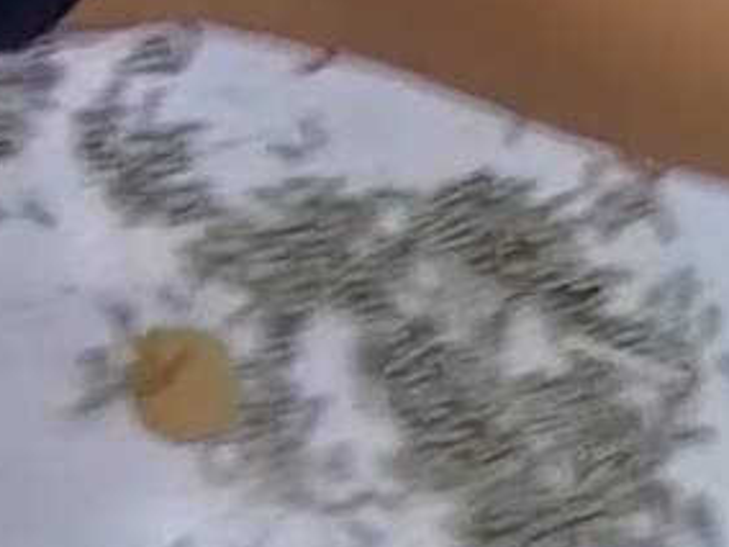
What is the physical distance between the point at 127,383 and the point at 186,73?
0.09m

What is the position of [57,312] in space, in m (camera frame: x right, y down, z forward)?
(-0.077, 0.010, 0.371)

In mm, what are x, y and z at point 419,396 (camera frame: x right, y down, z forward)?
(14, 30, 365)

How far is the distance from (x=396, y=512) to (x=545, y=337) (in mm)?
58

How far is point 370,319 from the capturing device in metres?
0.37

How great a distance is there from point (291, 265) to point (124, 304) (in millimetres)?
43

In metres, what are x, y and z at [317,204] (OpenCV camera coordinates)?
(-0.012, -0.018, 0.382)

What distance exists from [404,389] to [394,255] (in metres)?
0.04

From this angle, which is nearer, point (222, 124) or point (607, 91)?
point (607, 91)

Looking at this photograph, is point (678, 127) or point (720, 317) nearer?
point (678, 127)

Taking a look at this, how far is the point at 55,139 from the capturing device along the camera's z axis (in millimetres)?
386

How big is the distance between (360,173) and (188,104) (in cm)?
5.0

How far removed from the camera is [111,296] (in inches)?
14.62

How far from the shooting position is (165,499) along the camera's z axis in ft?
1.17

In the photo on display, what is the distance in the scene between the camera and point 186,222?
0.38 meters

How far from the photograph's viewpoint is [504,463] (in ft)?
1.19

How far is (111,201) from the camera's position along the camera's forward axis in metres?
0.38

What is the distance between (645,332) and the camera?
0.37 metres

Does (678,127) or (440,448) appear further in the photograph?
(440,448)

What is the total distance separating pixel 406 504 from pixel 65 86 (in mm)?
143

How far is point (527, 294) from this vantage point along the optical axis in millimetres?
375
